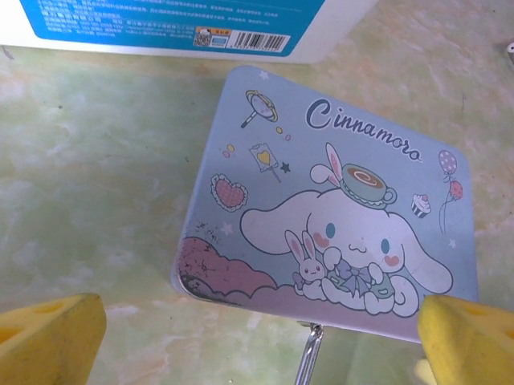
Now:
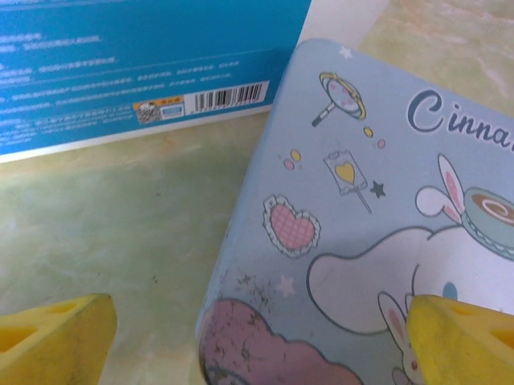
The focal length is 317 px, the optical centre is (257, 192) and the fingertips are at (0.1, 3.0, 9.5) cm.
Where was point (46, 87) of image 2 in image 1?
out of view
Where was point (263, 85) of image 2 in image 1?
[286, 38]
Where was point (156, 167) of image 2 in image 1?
[194, 83]
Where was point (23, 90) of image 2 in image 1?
out of view
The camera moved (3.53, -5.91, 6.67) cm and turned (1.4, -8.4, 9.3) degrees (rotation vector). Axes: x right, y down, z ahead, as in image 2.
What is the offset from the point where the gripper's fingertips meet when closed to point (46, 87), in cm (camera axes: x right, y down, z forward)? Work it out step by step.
Match in image 1: out of view, so can't triangulate
Depth: about 12.9 cm
Right of the camera = (x - centre x) * depth / focal length = (46 - 257) * 12.9 / 317 = -8.6 cm
Down from the camera = (y - centre y) * depth / focal length = (87 - 192) * 12.9 / 317 = -4.3 cm
Offset = (right, down, depth) - fingertips = (-8.6, -4.3, 12.9) - (0.1, 3.0, 9.5) = (-8.7, -7.3, 3.4) cm
Between the fingers? no
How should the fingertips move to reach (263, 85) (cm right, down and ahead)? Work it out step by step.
Match in image 1: (286, 38)
Lens distortion: small
Without the rotation = (286, 38) rotated by (-1.4, 8.4, -9.3) degrees = (308, 38)
Parallax in y = 38 - 85 = -47 px
Pixels from centre = 38 - 192 = -154 px
Depth = (focal length * move down - pixels from centre * move ahead) / parallax = (317 * (-5.91) - (-154) * 6.67) / (-47) = (-1873.47 - (-1027.18)) / (-47) = -846.29 / (-47) = 18.0 cm
Right of the camera = (x - centre x) * depth / focal length = (263 - 257) * 18.0 / 317 = 0.3 cm
Down from the camera = (y - centre y) * depth / focal length = (85 - 192) * 18.0 / 317 = -6.1 cm
Offset = (right, down, depth) - fingertips = (0.3, -6.1, 18.0) - (0.1, 3.0, 9.5) = (0.2, -9.1, 8.5) cm
Between the fingers? no
